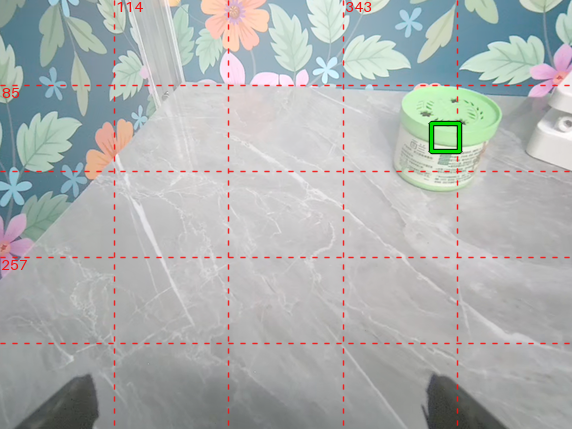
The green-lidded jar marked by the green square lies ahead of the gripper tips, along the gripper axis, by 6.9 inches.
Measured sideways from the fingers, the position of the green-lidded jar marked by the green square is 5.0 inches right.
